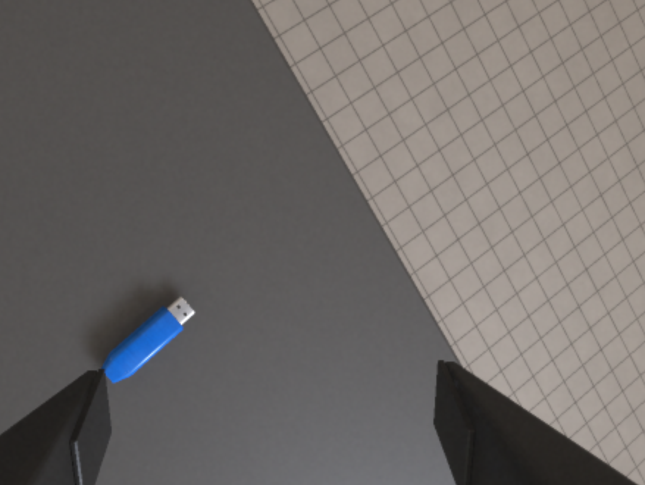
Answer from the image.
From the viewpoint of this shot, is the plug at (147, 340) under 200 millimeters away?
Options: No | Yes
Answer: No
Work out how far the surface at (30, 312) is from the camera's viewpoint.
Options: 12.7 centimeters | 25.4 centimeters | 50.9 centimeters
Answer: 25.4 centimeters
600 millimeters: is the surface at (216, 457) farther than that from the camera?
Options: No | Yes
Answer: No
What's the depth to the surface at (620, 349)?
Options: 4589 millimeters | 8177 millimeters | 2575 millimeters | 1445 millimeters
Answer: 1445 millimeters
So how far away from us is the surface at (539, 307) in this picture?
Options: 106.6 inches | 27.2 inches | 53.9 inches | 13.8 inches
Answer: 53.9 inches
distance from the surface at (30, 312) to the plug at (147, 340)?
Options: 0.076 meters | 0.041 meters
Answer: 0.041 meters
